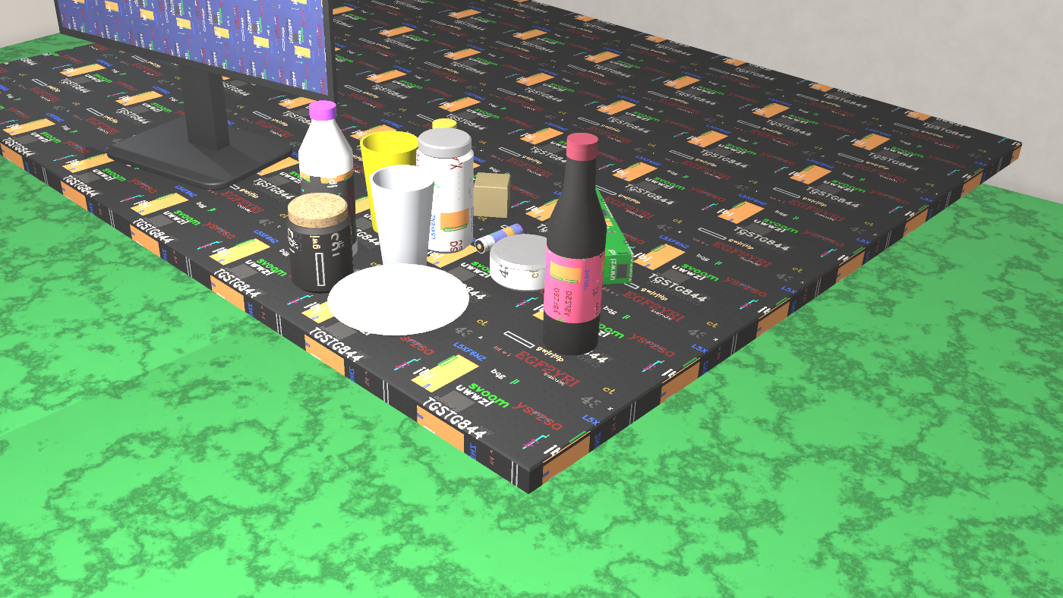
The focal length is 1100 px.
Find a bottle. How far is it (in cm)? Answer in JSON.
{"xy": [575, 255], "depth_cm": 109.0}
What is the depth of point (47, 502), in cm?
195.0
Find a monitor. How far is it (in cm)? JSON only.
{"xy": [206, 55], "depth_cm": 146.6}
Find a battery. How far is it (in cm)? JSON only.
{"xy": [496, 236], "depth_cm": 134.1}
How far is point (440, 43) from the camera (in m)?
2.036
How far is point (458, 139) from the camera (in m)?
1.282
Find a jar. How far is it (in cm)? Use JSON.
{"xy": [319, 241], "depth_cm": 120.2}
